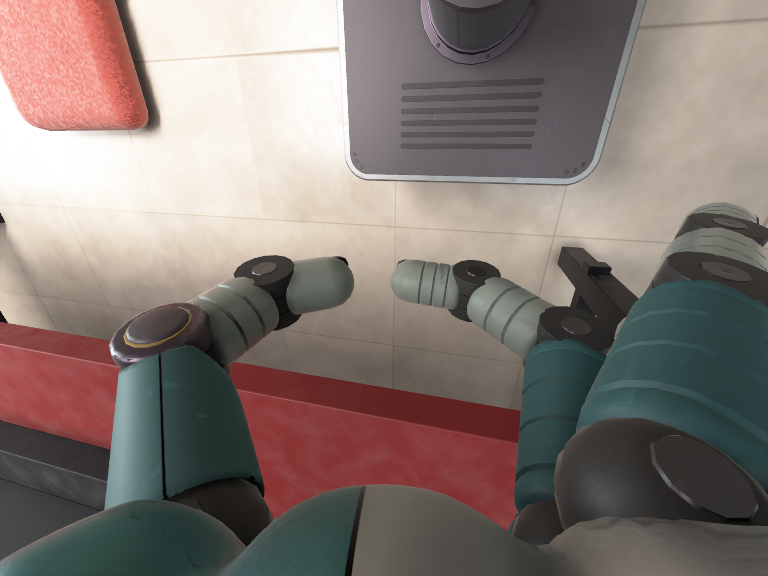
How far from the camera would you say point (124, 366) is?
0.111 meters

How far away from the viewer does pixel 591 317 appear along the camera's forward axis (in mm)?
132

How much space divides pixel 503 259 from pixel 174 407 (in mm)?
1026

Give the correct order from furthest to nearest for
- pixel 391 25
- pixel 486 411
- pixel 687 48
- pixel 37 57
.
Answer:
pixel 37 57
pixel 687 48
pixel 391 25
pixel 486 411

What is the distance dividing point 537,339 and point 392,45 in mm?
680

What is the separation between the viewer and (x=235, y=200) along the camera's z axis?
1.134 m

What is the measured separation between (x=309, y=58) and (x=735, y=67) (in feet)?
3.443

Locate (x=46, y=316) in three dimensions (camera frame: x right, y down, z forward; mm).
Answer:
(-1936, 163, 1737)

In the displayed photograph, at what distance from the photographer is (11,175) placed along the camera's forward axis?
133.6 cm

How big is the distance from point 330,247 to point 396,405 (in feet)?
2.831

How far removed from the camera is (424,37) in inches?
22.68

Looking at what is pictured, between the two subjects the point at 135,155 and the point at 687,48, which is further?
the point at 135,155

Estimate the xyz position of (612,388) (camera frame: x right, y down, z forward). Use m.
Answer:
(0.050, 0.022, 0.067)

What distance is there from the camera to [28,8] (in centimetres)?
88.3

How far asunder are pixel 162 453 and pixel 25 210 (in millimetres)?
2127

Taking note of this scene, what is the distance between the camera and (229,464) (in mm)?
83

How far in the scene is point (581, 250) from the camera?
0.905 meters

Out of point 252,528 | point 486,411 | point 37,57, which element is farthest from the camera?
point 37,57

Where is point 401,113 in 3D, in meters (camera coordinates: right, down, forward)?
(0.037, -0.369, 0.639)

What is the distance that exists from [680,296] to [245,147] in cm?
120.6

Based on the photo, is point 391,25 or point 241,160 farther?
point 241,160

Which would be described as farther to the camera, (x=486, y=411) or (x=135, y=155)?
(x=135, y=155)

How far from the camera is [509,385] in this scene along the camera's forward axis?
1.210m
